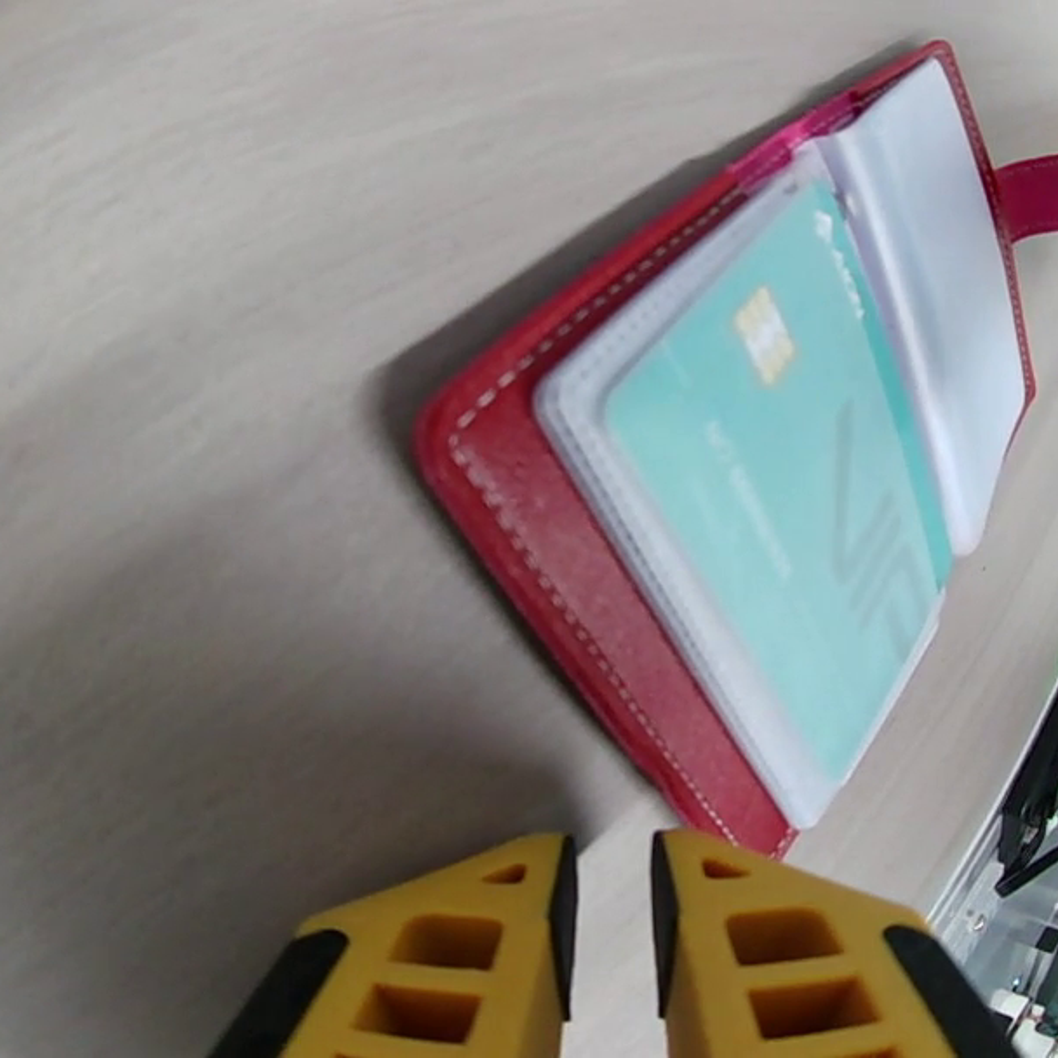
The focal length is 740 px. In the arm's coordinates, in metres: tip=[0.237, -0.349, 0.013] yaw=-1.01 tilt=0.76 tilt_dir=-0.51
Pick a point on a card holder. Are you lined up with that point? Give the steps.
Card holder: pixel (566, 576)
Going straight down, the gripper lands at: (578, 863)
Error right in the image ≈ -0.008 m
Error up in the image ≈ 0.044 m
Image right, in the arm's axes = (cos(yaw), sin(yaw)) = (cos(-1.01), sin(-1.01)) = (0.532, -0.847)
Image up, in the arm's axes = (-sin(yaw), cos(yaw)) = (0.847, 0.532)
Move = error right × image right + error up × image up = -0.008 × (0.532, -0.847) + 0.044 × (0.847, 0.532) = (0.033, 0.030) m
New position = tip + move = (0.237, -0.349) + (0.033, 0.030) = (0.270, -0.319) m
Distance to move = √(0.033² + 0.030²) = 0.045 m
Lined up (within 0.02 m)? 0.045 ≥ 0.02, so no
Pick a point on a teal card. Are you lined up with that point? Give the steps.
Teal card: pixel (775, 507)
Going straight down, the gripper lands at: (578, 863)
Error right in the image ≈ 0.023 m
Error up in the image ≈ 0.049 m
Image right, in the arm's axes = (cos(yaw), sin(yaw)) = (cos(-1.01), sin(-1.01)) = (0.532, -0.847)
Image up, in the arm's axes = (-sin(yaw), cos(yaw)) = (0.847, 0.532)
Move = error right × image right + error up × image up = 0.023 × (0.532, -0.847) + 0.049 × (0.847, 0.532) = (0.054, 0.007) m
New position = tip + move = (0.237, -0.349) + (0.054, 0.007) = (0.291, -0.342) m
Distance to move = √(0.054² + 0.007²) = 0.054 m
Lined up (within 0.02 m)? 0.054 ≥ 0.02, so no
